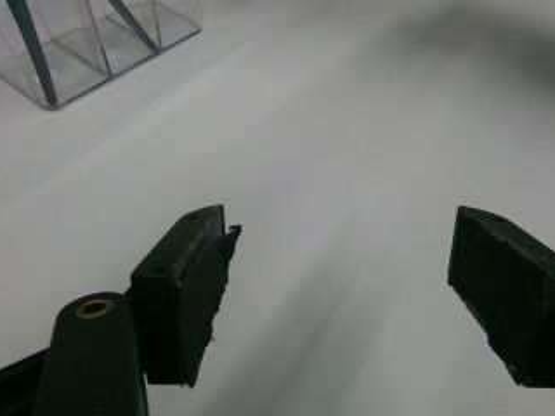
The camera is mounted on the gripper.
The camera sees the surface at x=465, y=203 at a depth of 9 inches.
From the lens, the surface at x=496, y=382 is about 6 inches away.
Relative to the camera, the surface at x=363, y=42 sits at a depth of 12 inches.
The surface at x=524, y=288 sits 3 inches from the camera.
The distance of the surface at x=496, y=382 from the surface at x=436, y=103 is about 7 inches.
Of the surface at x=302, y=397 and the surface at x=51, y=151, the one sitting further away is the surface at x=51, y=151.
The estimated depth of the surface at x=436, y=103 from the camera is 11 inches.
